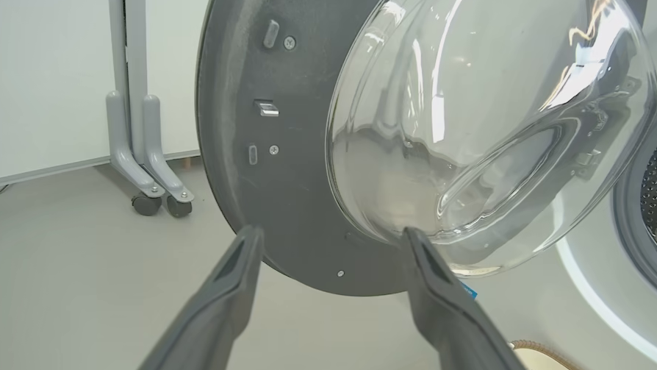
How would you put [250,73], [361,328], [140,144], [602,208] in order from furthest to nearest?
1. [140,144]
2. [361,328]
3. [602,208]
4. [250,73]

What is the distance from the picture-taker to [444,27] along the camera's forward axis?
25.3 cm

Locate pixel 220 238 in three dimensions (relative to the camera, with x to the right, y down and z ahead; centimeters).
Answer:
(-26.1, 12.9, 84.8)

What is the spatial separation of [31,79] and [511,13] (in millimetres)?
938

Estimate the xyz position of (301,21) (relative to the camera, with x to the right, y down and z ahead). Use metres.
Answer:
(-0.018, -0.106, 0.238)

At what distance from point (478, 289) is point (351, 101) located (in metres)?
0.510

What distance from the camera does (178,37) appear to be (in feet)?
2.949

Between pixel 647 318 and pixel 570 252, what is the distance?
128 millimetres

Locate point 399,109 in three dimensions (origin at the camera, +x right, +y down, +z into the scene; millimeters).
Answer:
(53, -57, 270)

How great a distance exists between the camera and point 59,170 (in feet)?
2.940

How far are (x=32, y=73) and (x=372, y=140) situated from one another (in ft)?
2.818

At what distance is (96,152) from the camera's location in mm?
940

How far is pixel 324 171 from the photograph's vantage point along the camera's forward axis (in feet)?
0.974

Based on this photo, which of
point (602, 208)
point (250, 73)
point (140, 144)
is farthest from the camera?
point (140, 144)

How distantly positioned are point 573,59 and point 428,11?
5.27 inches

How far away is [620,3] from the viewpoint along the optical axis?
0.270m

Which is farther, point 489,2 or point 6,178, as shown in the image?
point 6,178

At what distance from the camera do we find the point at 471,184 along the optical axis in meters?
0.309

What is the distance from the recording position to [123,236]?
2.590ft

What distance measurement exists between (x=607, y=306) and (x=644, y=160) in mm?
215

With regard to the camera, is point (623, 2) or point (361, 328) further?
point (361, 328)

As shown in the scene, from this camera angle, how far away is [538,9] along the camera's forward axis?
266 millimetres

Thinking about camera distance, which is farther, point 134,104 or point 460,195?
point 134,104
